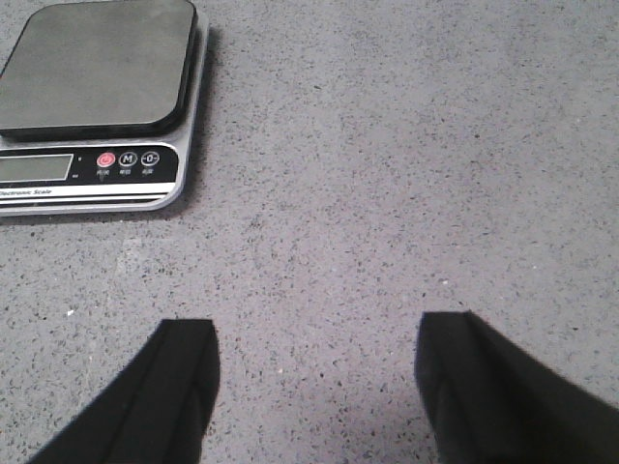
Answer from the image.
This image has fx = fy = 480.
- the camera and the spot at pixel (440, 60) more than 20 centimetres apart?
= Yes.
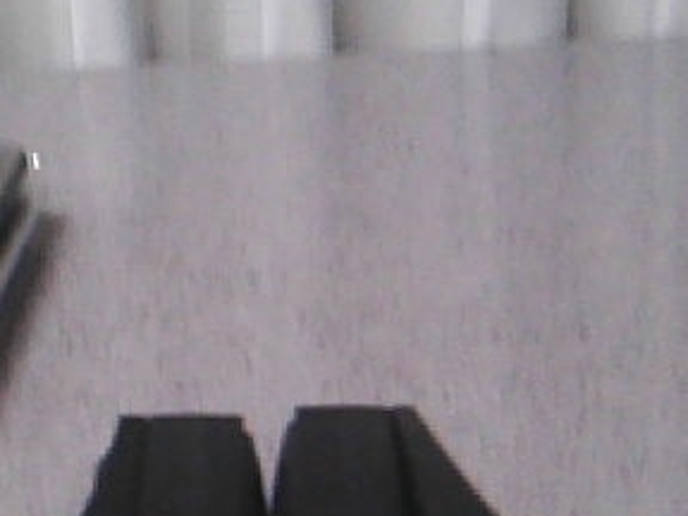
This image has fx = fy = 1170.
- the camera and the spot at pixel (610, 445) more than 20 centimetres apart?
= Yes.
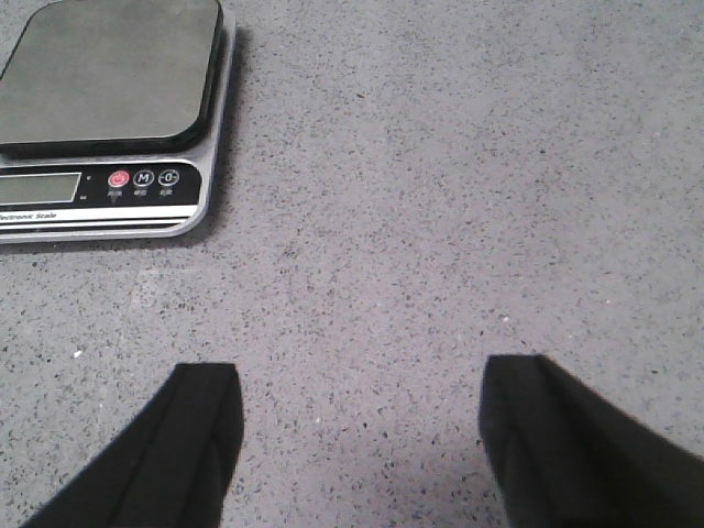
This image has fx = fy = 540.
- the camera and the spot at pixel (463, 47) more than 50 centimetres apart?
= No.
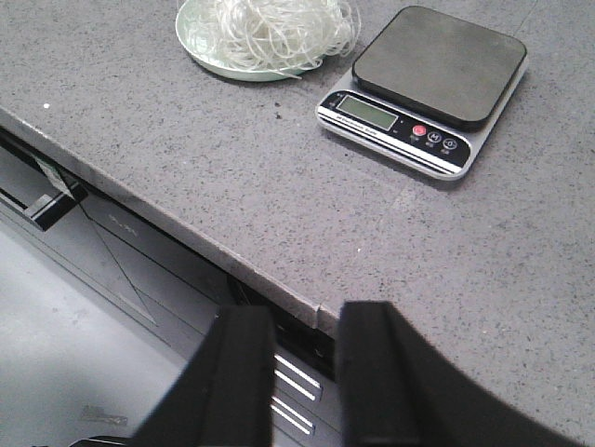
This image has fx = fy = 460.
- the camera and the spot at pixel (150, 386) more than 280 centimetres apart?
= No.
